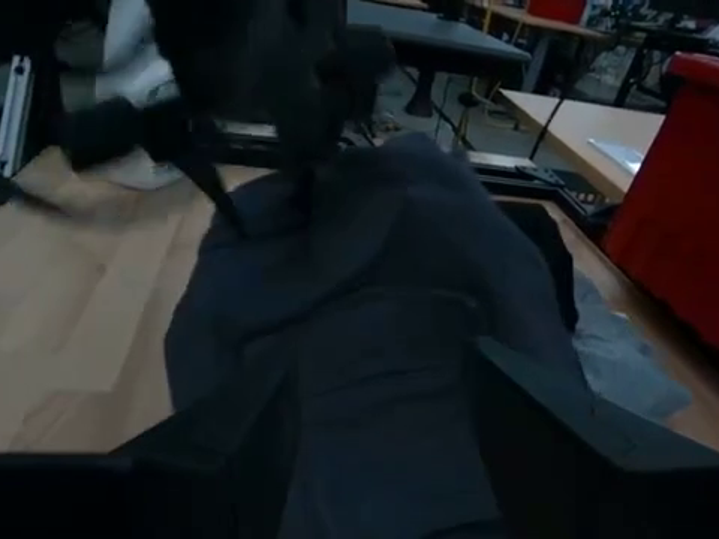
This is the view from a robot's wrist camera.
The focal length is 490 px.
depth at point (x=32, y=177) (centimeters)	54.3
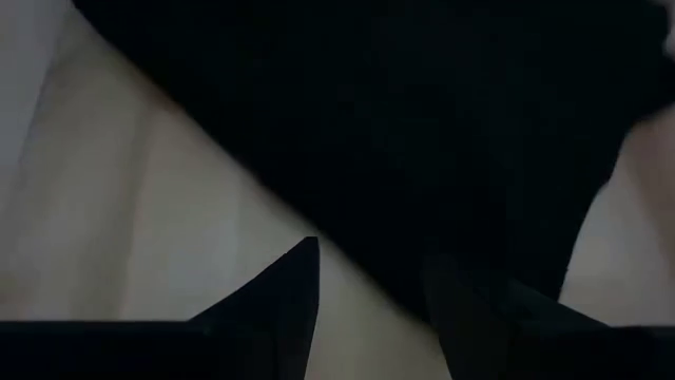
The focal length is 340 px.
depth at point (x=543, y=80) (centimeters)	19.4
